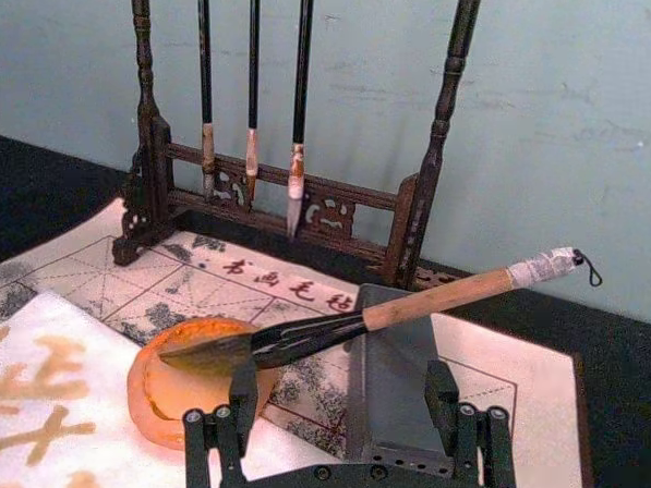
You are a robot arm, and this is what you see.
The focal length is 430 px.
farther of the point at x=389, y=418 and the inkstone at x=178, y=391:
The inkstone at x=178, y=391.
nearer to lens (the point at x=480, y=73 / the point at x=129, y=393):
The point at x=129, y=393.
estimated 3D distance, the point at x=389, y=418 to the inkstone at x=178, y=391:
13.9 centimetres.
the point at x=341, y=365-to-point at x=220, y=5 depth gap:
12.9 centimetres.
